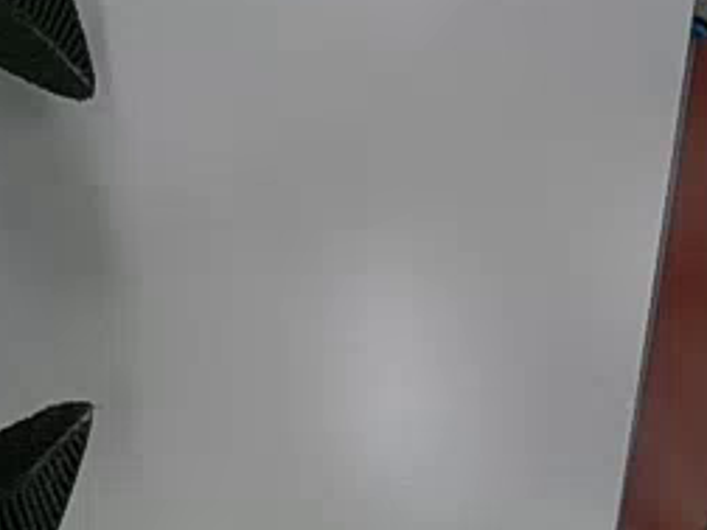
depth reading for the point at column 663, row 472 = 249.9 cm.
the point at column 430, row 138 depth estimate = 27.0 cm.
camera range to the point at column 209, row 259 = 23.0 cm.
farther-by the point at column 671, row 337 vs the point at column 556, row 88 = 192.9 cm.
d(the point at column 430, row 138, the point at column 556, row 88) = 8.3 cm.
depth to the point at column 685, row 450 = 256.4 cm.
